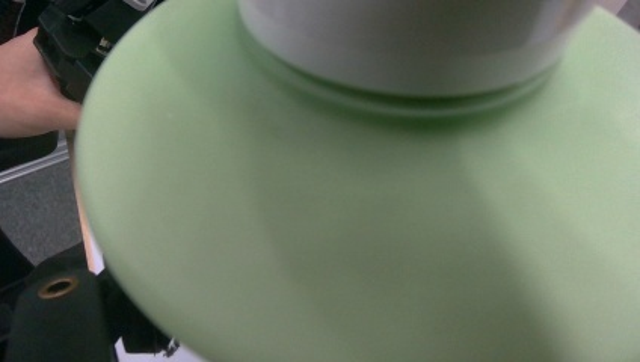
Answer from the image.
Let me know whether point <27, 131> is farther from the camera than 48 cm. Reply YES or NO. NO
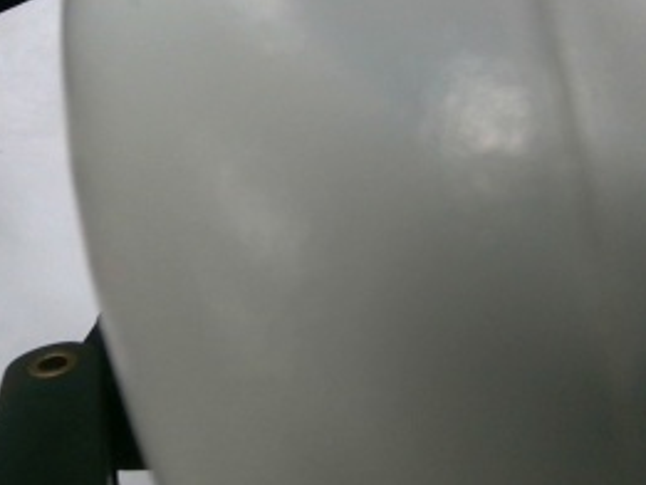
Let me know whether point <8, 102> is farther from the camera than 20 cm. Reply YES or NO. YES
